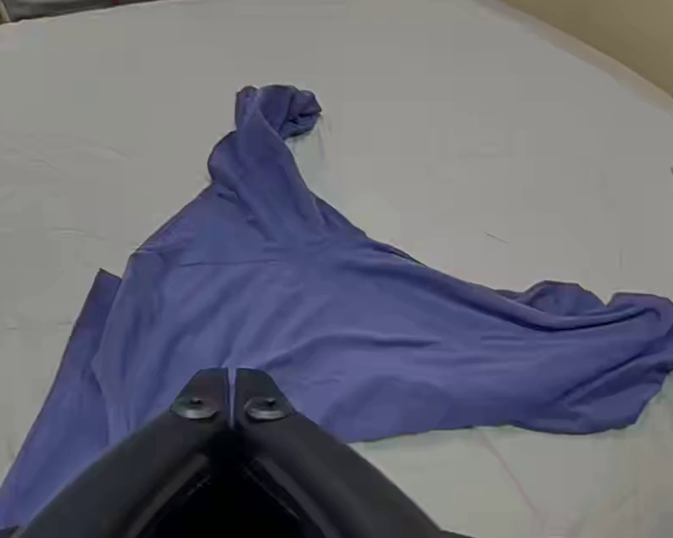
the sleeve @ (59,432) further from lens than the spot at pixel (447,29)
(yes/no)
No

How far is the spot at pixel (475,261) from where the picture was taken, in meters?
0.478 meters

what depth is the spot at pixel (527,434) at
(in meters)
0.359 meters

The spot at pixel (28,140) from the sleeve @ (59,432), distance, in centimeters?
37.1 centimeters

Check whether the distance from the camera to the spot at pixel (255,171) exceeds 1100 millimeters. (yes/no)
No

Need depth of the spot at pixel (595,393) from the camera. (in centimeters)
37.7 centimeters

